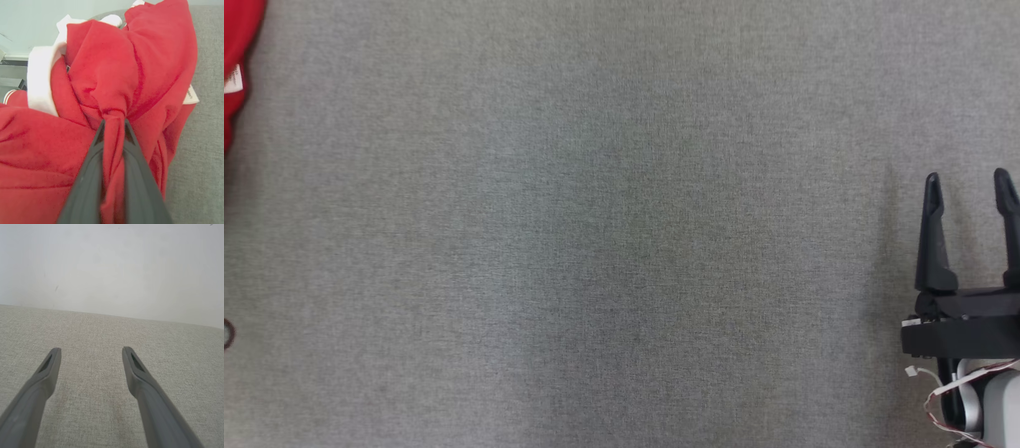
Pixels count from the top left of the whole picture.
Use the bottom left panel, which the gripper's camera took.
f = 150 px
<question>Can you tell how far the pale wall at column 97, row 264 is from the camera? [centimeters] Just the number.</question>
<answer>43.0</answer>
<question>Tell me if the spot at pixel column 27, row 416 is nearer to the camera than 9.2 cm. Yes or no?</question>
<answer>yes</answer>
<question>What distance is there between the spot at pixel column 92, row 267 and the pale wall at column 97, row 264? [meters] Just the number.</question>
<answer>0.013</answer>
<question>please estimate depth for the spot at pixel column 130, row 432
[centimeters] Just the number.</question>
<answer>12.5</answer>
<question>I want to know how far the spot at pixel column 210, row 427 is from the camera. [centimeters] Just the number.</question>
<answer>14.5</answer>
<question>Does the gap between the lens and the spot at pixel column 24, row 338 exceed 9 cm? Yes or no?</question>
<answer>yes</answer>
